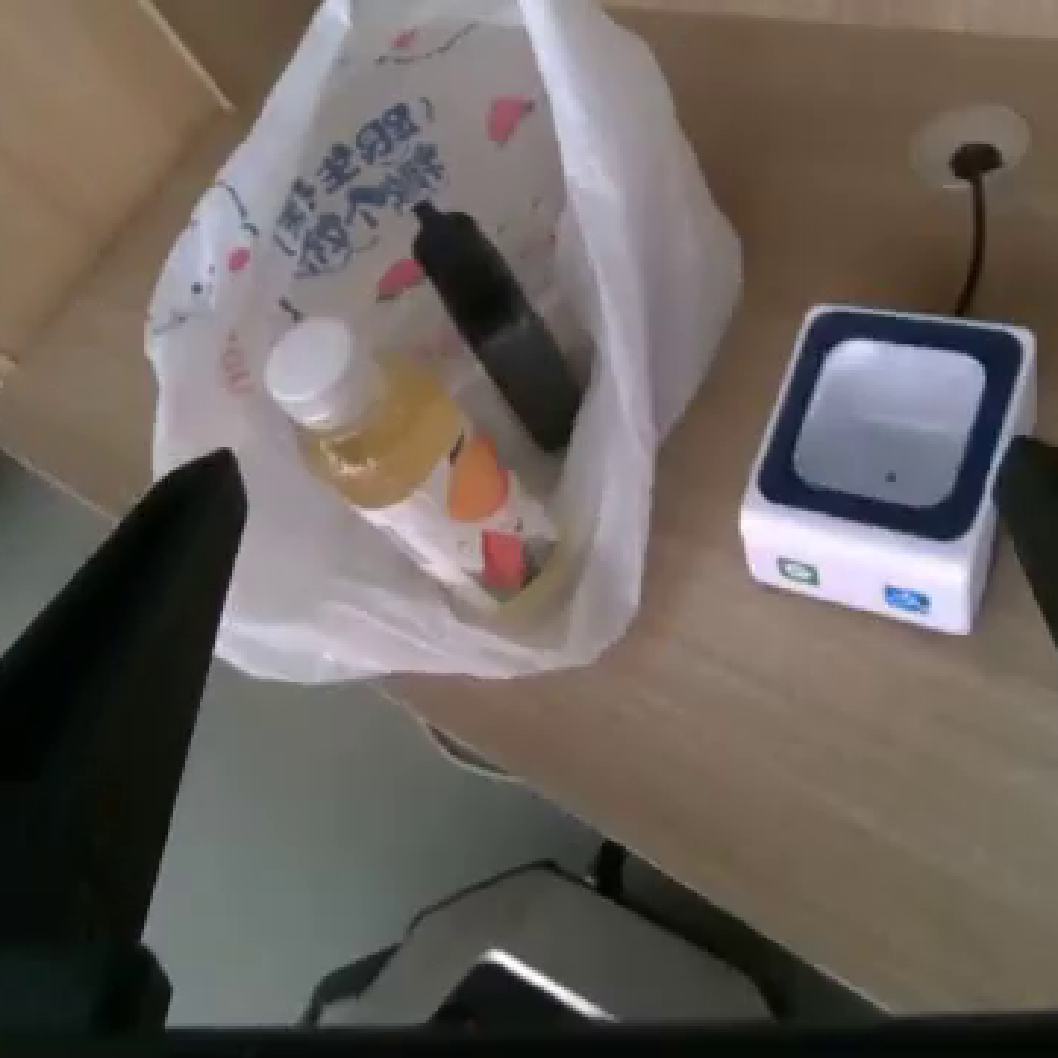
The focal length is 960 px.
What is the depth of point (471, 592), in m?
0.439
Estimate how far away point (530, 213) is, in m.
0.558
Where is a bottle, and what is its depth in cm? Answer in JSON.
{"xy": [398, 451], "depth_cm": 36.4}
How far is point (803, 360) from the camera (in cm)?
40.1
